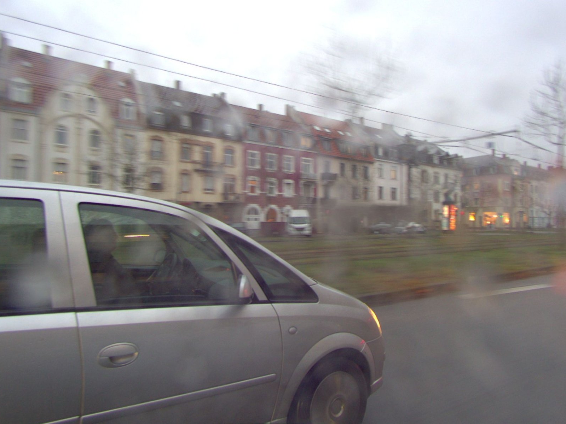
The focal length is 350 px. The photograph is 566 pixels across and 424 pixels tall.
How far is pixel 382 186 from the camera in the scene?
192 ft

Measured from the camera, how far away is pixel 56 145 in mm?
30909

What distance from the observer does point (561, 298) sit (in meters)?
6.80

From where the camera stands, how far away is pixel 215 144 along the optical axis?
40252 millimetres

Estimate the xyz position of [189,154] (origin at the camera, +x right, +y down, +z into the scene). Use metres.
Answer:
(-10.49, -6.13, 38.30)

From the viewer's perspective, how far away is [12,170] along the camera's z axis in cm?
2930

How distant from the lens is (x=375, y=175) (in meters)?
57.5

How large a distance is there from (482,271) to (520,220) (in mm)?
37460

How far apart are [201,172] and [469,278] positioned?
33.6 m

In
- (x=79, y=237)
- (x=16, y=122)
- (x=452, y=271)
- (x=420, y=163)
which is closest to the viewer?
(x=79, y=237)

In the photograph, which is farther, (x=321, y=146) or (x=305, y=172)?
(x=321, y=146)

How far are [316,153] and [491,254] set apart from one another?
38.6 m

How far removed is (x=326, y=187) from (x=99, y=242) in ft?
165

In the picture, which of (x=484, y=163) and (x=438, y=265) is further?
(x=484, y=163)

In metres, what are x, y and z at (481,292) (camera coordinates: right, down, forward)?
(4.12, 1.61, 7.48)

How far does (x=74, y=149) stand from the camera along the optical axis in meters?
31.8

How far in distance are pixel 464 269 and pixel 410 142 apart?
69.1 feet

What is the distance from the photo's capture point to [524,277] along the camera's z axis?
9.30 m

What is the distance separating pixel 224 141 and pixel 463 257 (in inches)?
1326

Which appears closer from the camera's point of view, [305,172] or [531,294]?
[531,294]

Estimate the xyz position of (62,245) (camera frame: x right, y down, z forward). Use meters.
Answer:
(-0.99, 0.14, 1.51)

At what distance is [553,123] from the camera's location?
16022 millimetres

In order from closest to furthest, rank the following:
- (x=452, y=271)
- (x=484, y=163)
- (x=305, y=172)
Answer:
(x=452, y=271), (x=484, y=163), (x=305, y=172)
